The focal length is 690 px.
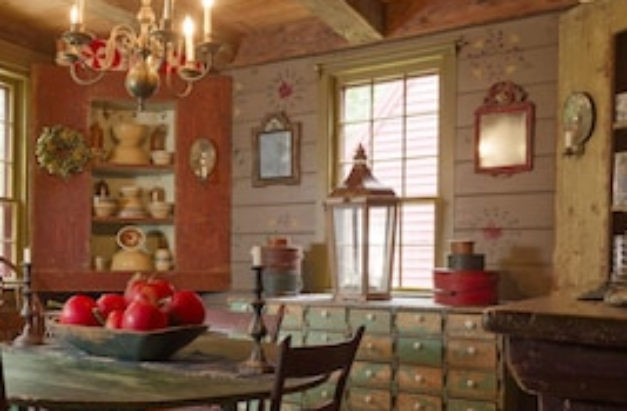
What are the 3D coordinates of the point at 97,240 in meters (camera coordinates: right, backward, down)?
(-1.52, -4.66, 0.25)

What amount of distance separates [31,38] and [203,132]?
1324 mm

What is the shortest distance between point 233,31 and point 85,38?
2523mm

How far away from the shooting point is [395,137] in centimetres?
466

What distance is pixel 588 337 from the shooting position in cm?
100

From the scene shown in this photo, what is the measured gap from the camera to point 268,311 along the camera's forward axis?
3.98 m

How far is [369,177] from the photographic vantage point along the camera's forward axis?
4131 mm

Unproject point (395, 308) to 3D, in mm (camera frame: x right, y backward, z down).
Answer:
(406, -3919, 568)

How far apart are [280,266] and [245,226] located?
614 mm

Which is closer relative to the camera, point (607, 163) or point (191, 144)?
point (607, 163)

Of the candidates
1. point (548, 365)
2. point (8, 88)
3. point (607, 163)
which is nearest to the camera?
point (548, 365)

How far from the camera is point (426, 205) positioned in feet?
14.9

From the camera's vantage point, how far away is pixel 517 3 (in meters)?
4.23

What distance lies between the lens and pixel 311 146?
476cm

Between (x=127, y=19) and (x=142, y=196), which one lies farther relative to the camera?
(x=142, y=196)

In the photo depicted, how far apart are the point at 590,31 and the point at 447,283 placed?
4.67ft

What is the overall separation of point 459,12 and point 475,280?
5.06 ft

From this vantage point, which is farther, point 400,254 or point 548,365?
point 400,254

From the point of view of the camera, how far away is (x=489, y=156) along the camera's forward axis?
4341 millimetres

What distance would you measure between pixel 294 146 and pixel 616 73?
183 centimetres

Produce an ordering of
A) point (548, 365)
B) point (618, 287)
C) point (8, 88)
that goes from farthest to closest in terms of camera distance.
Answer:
point (8, 88), point (618, 287), point (548, 365)

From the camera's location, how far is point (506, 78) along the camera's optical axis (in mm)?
4348

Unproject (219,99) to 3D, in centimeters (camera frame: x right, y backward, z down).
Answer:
(-66, -474, -71)
